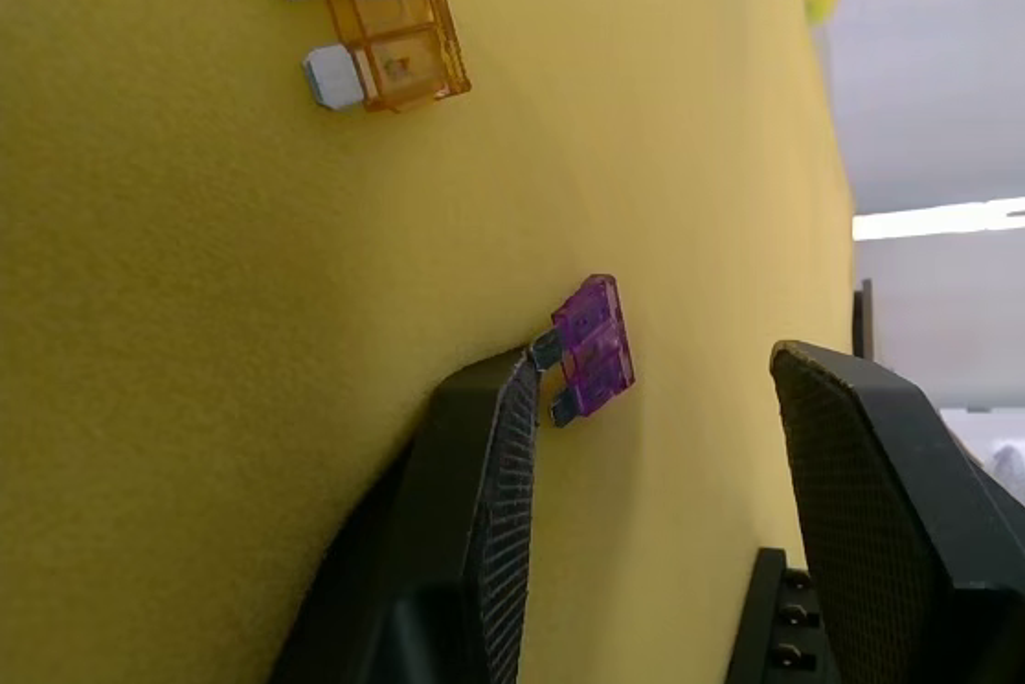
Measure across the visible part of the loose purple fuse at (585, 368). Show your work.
True size ≈ 1.6 cm
Opposite edges: (569, 296), (594, 409)
Apparent size = √((594 - 569)² + (409 - 296)²) = 116 px
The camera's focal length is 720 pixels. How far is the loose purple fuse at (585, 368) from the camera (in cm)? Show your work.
Distance = focal length × true size / apparent size = 720 × 1.6 / 116 = 9.9 cm
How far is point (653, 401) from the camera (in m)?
0.129
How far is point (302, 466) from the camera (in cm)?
6.2
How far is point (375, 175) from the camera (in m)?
0.072
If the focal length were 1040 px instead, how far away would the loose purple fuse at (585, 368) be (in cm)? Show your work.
Distance = focal length × true size / apparent size = 1040 × 1.6 / 116 = 14.3 cm
